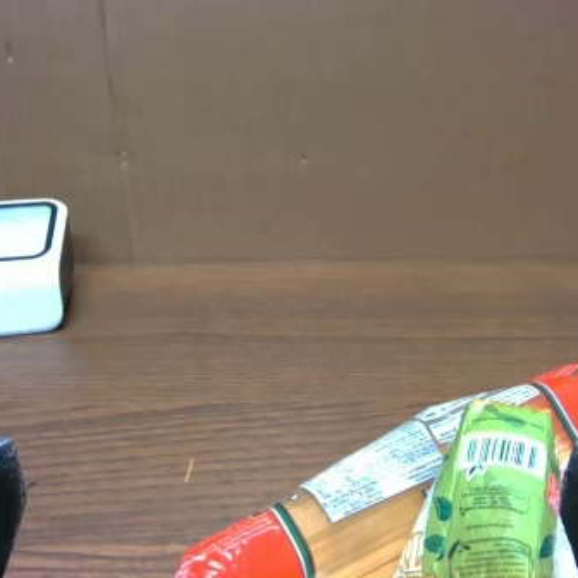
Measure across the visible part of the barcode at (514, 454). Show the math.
Physical span ≈ 3.4 cm
Opposite edges: (462, 449), (546, 458)
Span in the image = sqrt((546 - 462)^2 + (458 - 449)^2) = 84 px
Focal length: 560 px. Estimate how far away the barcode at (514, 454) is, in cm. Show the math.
Depth = focal length * physical span / span in the image = 560 * 3.4 / 84 = 22.7 cm
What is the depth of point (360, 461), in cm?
27.3
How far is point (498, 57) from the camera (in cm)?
56.4
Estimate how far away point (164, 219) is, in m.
0.63
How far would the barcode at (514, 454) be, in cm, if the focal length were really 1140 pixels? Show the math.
Depth = focal length * physical span / span in the image = 1140 * 3.4 / 84 = 46.1 cm
